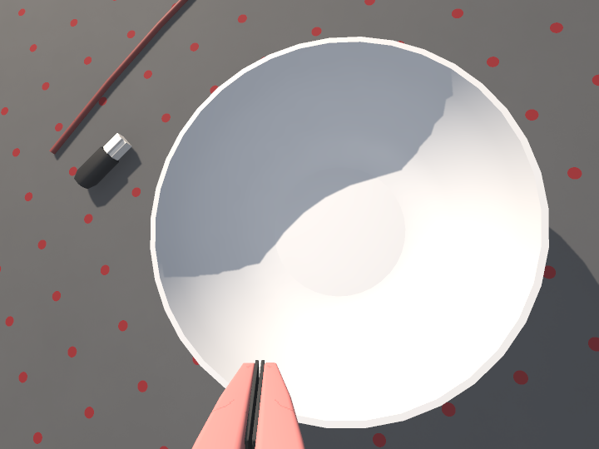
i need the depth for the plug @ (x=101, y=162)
The depth is 25.9 centimeters.
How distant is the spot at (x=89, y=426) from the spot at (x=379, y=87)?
28.1 centimeters or so.
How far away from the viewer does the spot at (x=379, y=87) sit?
21.0 centimeters, roughly.
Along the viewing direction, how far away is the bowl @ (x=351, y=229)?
Estimated at 22.4 centimeters.
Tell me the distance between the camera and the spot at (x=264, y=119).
Somewhere near 22.5 centimeters.
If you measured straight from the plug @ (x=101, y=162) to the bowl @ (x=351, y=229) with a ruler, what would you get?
Estimated: 18.2 centimeters.
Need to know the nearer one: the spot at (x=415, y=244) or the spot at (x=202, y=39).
the spot at (x=415, y=244)
